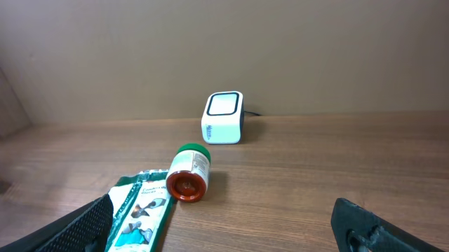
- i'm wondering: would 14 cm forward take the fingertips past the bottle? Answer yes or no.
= No
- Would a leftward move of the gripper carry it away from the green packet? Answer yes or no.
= No
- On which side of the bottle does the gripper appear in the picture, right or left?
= right
